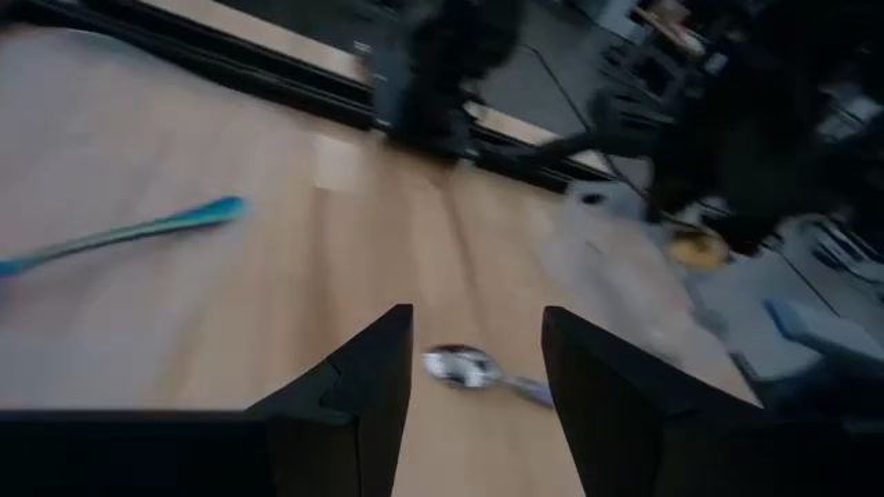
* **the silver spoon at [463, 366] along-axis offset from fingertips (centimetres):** 17.7
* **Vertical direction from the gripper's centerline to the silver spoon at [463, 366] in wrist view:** down
